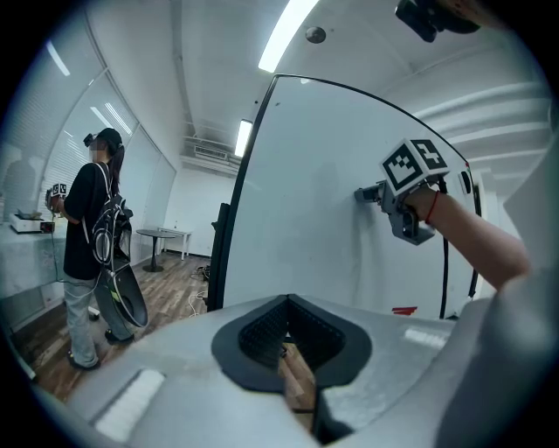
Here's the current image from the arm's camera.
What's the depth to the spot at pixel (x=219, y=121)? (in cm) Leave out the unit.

231.3

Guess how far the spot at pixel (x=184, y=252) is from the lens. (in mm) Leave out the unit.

3338

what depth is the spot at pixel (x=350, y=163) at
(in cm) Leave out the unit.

31.7

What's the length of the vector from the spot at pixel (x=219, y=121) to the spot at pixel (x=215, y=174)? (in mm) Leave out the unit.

1775

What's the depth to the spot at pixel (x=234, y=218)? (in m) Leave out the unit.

0.304

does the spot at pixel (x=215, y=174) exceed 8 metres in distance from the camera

no

